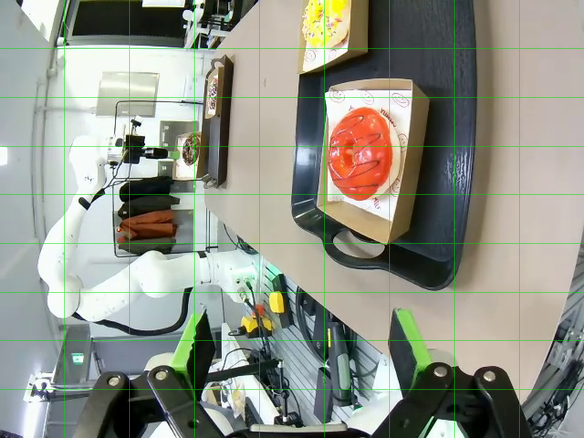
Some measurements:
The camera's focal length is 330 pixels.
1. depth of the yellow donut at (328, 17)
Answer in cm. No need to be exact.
34
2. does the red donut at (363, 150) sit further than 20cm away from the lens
yes
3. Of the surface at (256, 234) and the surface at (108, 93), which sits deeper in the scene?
surface at (108, 93)
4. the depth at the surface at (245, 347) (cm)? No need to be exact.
116
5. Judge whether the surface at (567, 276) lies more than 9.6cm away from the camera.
yes
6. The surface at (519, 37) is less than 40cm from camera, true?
yes
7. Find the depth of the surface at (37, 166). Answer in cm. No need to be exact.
339
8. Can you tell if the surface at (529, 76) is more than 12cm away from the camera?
yes
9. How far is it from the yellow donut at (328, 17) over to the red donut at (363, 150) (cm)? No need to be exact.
19
